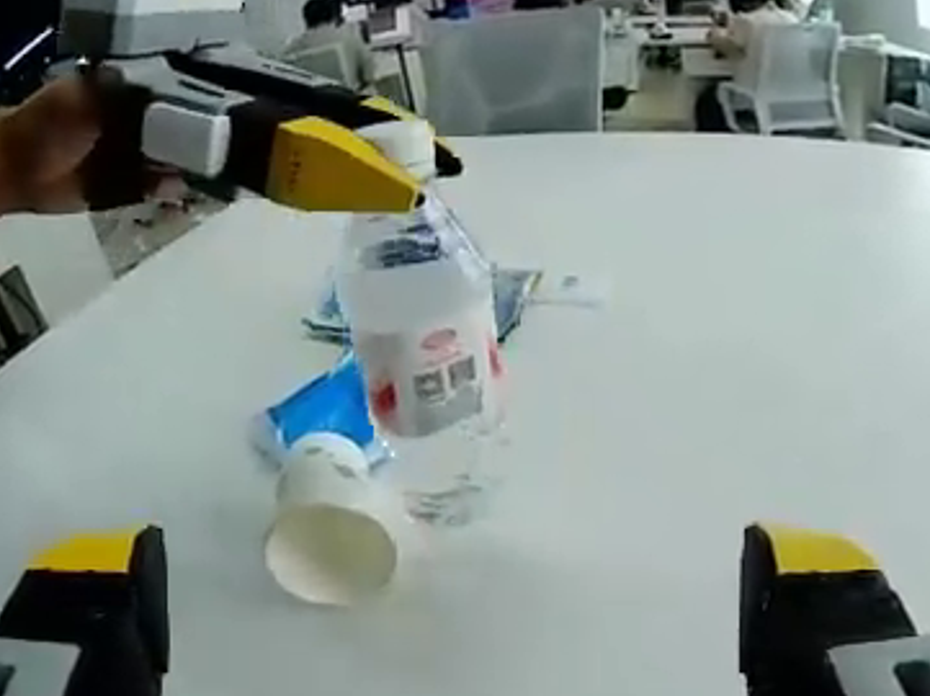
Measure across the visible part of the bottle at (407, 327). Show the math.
True size ≈ 5.5 cm
Opposite edges: (354, 343), (492, 302)
Apparent size = sqrt((492 - 354)^2 + (343 - 302)^2) = 144 px
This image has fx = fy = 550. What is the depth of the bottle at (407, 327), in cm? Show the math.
Depth = focal length * true size / apparent size = 550 * 5.5 / 144 = 21.0 cm
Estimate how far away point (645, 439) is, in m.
0.339
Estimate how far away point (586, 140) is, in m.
0.983
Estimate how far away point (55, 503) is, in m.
0.363
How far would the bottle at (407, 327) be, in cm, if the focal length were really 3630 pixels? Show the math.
Depth = focal length * true size / apparent size = 3630 * 5.5 / 144 = 138.6 cm
